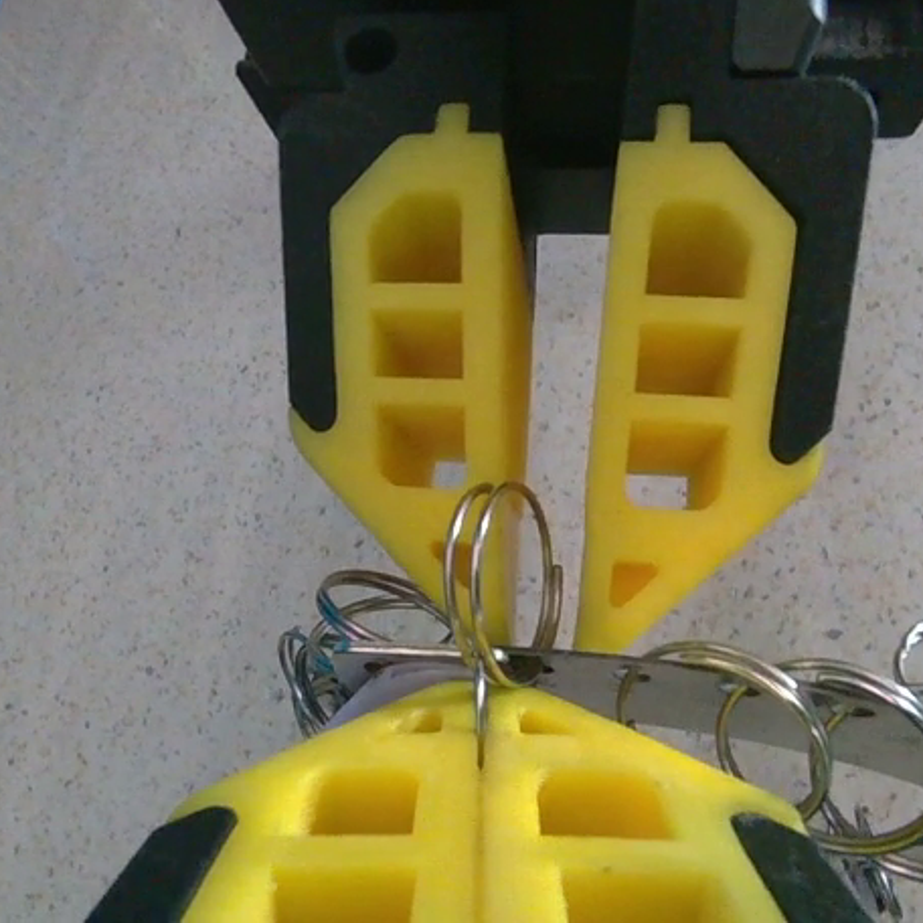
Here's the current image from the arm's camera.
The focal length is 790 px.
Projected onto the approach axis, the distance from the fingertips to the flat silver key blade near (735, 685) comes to 1 cm.
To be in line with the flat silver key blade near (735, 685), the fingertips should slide 3 cm to the right.
